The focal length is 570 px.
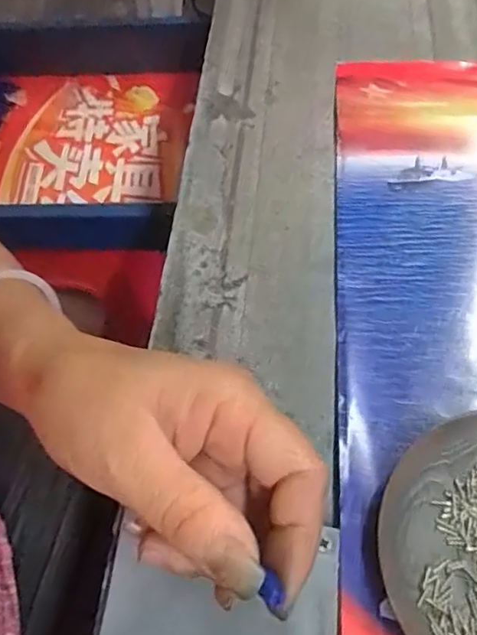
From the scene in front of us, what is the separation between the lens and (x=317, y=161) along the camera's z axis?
0.373m

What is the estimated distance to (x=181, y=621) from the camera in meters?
0.232

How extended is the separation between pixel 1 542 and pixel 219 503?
21.0 centimetres

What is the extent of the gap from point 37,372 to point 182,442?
6.2cm

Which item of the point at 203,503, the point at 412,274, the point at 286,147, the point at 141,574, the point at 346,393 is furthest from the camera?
the point at 286,147

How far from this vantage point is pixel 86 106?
2.232 feet

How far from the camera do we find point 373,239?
0.331m

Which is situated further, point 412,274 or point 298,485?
point 412,274

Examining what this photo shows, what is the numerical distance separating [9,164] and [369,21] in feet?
1.361

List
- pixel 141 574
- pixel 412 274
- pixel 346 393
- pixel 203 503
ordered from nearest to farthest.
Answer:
pixel 203 503
pixel 141 574
pixel 346 393
pixel 412 274

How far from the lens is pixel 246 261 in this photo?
1.096ft

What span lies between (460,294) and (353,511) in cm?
13.3

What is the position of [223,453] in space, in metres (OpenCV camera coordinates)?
(-0.004, 0.047, 0.202)

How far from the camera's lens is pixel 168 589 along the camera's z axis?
0.780ft

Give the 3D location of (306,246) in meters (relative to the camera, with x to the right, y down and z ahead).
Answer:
(0.042, -0.043, 0.336)

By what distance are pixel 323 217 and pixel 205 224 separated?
7.2 cm

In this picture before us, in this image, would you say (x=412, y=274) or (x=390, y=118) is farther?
(x=390, y=118)

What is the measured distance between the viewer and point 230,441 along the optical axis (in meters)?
0.197

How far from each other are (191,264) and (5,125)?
46.1 centimetres

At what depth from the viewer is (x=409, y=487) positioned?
0.251 metres

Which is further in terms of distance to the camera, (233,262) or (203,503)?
(233,262)

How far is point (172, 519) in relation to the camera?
0.184 metres

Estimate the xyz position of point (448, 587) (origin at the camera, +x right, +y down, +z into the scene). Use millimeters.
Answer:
(85, 108, 228)
